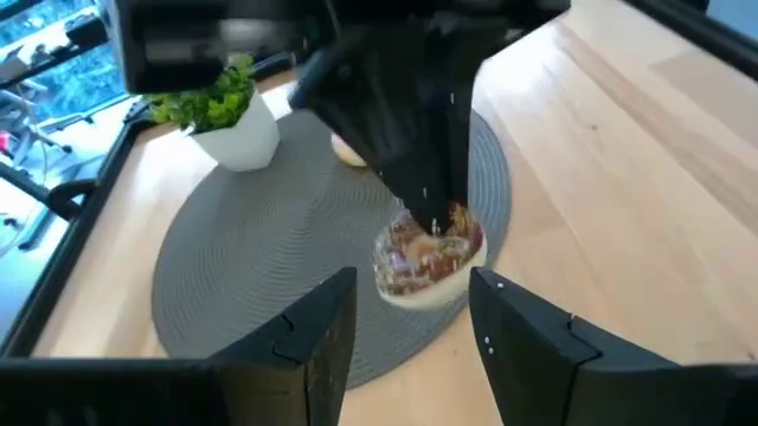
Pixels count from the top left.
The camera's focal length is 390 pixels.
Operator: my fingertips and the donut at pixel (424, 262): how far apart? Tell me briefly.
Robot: 0.046 m away.
